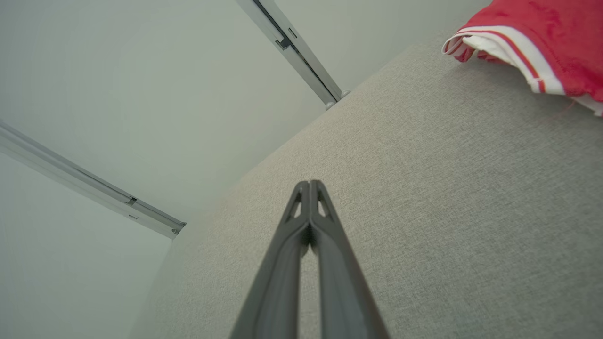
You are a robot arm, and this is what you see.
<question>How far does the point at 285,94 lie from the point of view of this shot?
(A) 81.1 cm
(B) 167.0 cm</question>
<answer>A</answer>
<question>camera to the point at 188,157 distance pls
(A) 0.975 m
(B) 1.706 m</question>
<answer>A</answer>
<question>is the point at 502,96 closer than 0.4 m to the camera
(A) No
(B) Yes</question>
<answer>B</answer>
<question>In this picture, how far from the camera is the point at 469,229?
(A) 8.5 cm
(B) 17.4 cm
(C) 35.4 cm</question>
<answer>B</answer>
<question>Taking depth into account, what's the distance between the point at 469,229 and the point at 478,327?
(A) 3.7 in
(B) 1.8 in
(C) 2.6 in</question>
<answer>C</answer>
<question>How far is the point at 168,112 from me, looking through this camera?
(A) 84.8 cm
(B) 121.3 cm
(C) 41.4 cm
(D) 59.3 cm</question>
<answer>A</answer>
